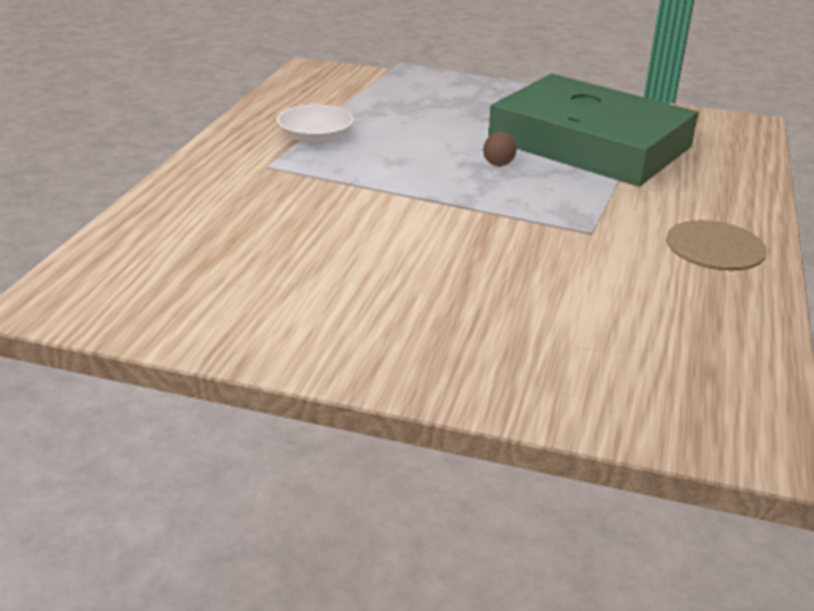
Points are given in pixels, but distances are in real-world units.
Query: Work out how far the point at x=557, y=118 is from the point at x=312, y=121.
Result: 308 millimetres
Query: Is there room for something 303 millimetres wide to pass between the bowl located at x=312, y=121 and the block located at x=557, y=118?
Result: no
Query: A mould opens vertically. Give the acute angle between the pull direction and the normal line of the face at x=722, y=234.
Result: 0 deg
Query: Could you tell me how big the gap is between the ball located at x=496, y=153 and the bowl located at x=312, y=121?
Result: 166 millimetres
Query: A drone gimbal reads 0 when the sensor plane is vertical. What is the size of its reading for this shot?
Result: 33 deg
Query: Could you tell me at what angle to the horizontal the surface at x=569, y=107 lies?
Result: 4 deg
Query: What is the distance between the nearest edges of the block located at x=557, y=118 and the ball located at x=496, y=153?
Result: 34 millimetres
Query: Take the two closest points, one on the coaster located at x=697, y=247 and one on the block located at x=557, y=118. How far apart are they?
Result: 89 millimetres
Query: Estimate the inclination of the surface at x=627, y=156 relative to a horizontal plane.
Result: 90 deg
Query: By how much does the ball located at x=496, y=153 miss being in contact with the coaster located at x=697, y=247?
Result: 207 millimetres
